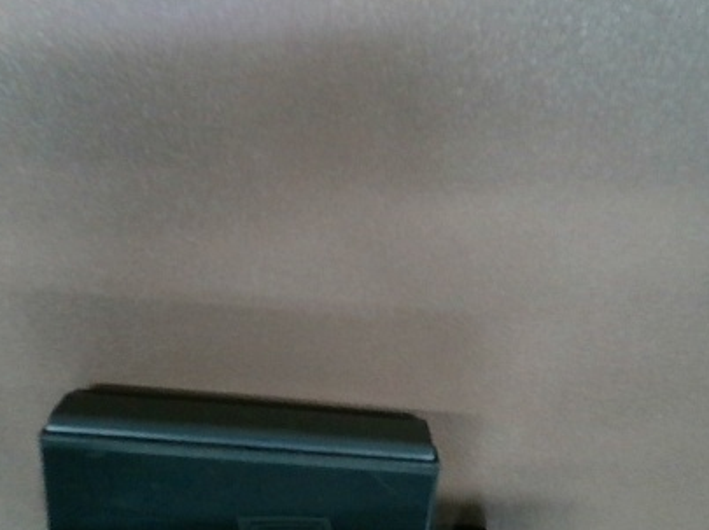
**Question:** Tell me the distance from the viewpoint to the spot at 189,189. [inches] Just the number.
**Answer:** 4.7

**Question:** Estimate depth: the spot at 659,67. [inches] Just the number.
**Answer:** 4.6

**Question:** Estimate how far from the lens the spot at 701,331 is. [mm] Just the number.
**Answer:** 130

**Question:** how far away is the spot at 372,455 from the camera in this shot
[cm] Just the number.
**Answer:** 11.8

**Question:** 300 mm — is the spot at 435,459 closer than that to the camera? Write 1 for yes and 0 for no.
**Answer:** 1

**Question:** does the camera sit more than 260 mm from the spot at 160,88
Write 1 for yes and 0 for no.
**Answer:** 0

